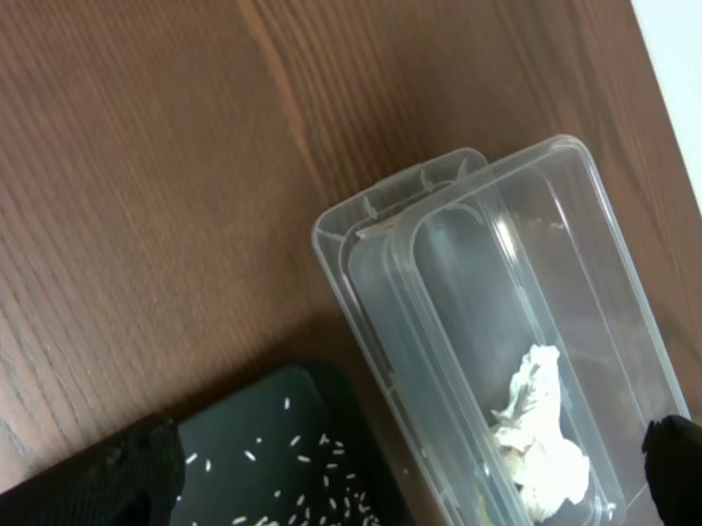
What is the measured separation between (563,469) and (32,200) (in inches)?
14.09

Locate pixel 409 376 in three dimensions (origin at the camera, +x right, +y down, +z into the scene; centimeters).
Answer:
(3.6, 7.0, 31.5)

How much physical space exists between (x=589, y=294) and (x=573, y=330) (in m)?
0.045

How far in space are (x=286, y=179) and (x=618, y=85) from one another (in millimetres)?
313

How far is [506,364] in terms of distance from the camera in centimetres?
36.1

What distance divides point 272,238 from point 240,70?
9.9 cm

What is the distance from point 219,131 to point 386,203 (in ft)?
0.360

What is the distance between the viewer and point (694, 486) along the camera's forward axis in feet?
0.243

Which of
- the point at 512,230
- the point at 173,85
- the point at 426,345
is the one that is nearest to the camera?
the point at 426,345

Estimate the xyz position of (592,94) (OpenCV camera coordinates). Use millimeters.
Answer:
(205, -143, 417)

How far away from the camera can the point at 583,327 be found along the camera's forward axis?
33.7 centimetres

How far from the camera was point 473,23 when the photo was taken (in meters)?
0.373

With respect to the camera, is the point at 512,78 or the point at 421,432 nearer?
the point at 421,432

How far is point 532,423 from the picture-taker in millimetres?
338

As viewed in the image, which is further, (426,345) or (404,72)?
(404,72)

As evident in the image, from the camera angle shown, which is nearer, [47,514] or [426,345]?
[47,514]

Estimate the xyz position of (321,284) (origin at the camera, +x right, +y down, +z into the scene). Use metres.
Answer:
(-0.017, 0.013, 0.321)

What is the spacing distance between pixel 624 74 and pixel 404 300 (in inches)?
13.45

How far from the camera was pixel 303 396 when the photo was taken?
310mm

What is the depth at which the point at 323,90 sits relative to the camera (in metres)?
0.328

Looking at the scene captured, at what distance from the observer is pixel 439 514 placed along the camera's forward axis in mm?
341

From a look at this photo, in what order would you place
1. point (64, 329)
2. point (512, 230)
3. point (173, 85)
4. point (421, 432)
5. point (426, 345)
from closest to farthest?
1. point (426, 345)
2. point (64, 329)
3. point (173, 85)
4. point (421, 432)
5. point (512, 230)

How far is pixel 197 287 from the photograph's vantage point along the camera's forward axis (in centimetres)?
29.5
